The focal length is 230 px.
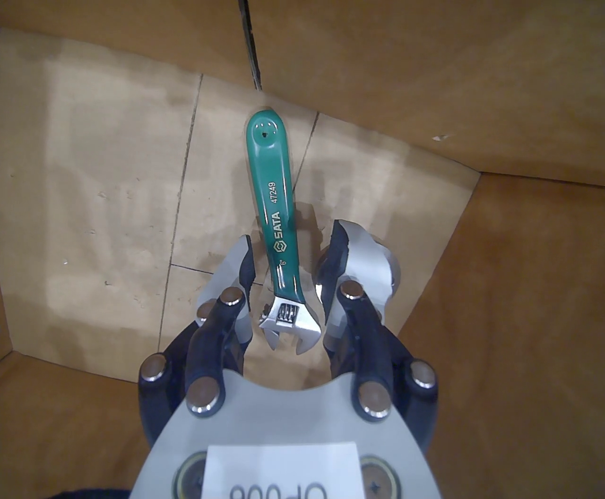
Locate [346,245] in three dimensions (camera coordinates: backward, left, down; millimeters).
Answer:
(-105, -24, 2)

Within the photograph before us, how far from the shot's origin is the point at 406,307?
163 mm

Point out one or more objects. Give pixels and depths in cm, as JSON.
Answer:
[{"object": "green-handled wrench", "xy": [271, 188], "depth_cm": 12.4}]

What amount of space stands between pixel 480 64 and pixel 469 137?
0.169 feet

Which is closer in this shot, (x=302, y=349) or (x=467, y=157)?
(x=467, y=157)

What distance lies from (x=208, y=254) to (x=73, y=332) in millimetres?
118

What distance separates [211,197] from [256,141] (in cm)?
4.1

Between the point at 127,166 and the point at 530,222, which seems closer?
the point at 530,222

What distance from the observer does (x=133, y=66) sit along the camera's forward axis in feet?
0.348

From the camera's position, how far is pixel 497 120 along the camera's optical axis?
2.54 inches

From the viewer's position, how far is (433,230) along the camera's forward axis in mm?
144

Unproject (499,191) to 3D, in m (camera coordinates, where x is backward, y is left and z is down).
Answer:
(-0.118, -0.114, -0.027)

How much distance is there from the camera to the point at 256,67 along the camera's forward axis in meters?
0.086

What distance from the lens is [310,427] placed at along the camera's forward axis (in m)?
0.052

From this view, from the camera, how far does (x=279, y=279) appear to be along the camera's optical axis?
14.3 centimetres

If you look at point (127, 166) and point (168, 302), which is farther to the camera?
point (168, 302)

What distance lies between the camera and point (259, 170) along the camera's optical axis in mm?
120

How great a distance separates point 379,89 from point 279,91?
52mm
